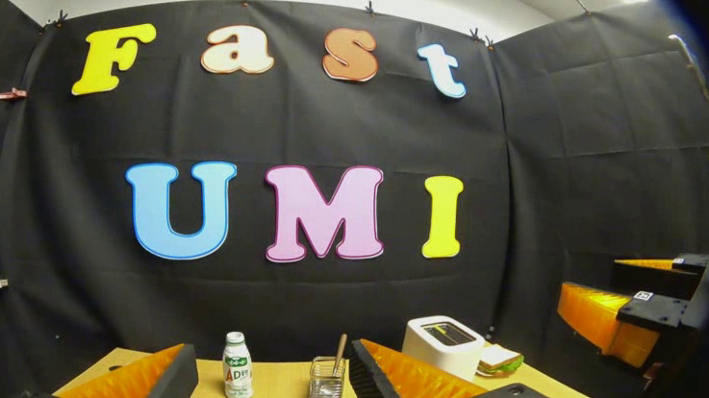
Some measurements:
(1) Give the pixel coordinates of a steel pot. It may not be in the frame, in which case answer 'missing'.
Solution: missing
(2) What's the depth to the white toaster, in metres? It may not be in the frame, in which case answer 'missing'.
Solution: The photo places the white toaster at a depth of 0.585 metres.
